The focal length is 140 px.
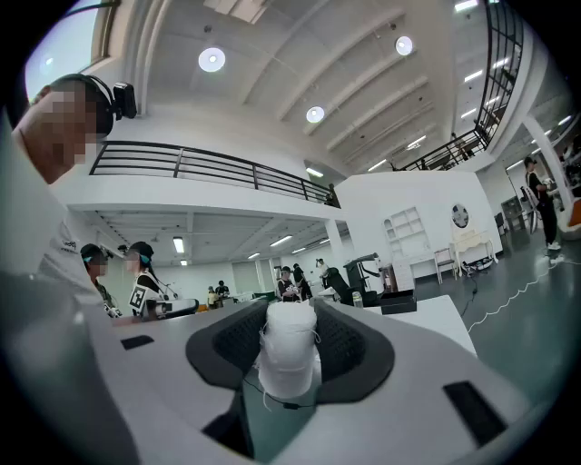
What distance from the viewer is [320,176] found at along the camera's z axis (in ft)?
21.026

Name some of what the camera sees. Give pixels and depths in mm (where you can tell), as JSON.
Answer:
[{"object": "small white wound roll", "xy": [289, 359]}, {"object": "box", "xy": [398, 302], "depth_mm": 682}]

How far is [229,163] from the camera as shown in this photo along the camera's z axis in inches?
95.33

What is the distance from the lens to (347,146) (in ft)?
18.687

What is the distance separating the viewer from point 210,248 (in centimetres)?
417.5

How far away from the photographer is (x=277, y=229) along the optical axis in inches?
166.66

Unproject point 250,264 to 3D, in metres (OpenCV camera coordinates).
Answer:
(-2.120, 1.630, 6.678)

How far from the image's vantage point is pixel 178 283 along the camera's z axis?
4.450 meters

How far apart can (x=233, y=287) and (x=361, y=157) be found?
919.6cm

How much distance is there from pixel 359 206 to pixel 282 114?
3893 mm

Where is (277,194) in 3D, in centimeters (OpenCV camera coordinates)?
(-29.4, -76.5, 269.8)

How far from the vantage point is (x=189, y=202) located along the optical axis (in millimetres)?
1646

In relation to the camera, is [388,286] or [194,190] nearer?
[194,190]

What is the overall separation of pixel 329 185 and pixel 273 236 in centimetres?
275.3

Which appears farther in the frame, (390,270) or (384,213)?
(384,213)

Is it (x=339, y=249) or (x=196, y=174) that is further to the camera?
(x=339, y=249)

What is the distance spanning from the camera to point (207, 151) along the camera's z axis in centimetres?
214.1

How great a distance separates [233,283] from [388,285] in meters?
6.006
